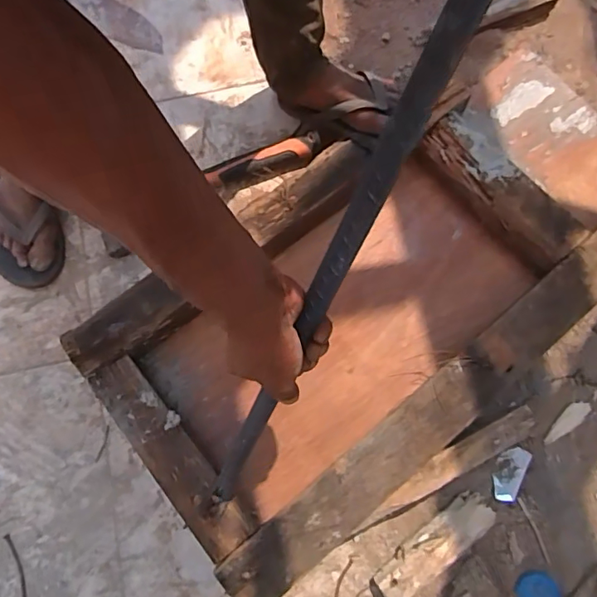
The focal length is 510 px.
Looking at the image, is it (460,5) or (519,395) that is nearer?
(460,5)

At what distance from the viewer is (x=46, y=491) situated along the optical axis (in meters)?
0.708

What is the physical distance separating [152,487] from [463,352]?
45.9 centimetres

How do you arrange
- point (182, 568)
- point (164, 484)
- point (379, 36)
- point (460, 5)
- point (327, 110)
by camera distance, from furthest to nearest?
1. point (379, 36)
2. point (327, 110)
3. point (182, 568)
4. point (164, 484)
5. point (460, 5)

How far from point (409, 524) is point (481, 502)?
0.101 meters

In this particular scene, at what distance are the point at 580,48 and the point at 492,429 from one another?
2.113ft

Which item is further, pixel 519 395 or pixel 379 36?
pixel 379 36

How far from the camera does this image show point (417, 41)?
0.866 metres

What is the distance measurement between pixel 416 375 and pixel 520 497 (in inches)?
8.81

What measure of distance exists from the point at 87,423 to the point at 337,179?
1.638 feet

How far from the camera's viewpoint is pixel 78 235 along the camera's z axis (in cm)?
80.8

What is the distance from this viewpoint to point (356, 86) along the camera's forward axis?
739 mm

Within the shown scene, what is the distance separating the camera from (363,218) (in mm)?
343

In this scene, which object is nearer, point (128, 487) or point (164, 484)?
point (164, 484)

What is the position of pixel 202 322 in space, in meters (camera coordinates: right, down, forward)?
(-0.136, 0.034, 0.730)

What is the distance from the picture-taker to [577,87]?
2.728ft

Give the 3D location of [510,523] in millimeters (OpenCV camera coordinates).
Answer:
(289, 307, 682)

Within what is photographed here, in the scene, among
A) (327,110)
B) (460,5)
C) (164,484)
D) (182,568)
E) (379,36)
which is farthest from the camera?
(379,36)

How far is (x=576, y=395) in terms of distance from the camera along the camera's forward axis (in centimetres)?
70.8

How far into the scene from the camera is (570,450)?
2.257 feet

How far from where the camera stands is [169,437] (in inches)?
24.39

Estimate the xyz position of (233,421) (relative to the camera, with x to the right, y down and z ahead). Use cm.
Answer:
(-8.5, 16.2, 66.7)

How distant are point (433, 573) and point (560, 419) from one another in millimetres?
273
